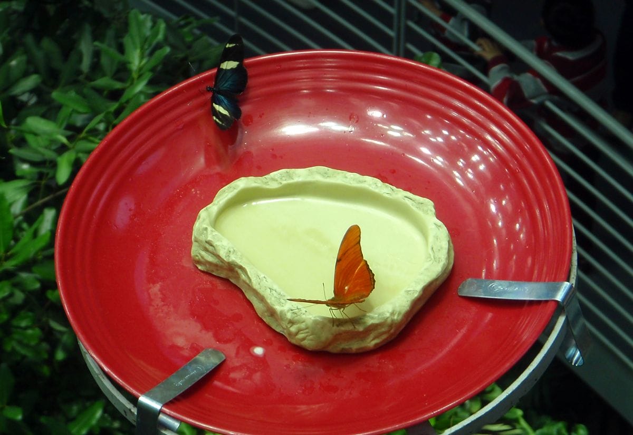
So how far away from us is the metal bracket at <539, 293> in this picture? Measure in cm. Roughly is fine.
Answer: 66 cm
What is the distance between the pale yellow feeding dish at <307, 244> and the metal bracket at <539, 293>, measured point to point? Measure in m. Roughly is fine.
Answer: 0.15 m
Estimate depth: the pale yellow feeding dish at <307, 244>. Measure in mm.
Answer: 723 mm
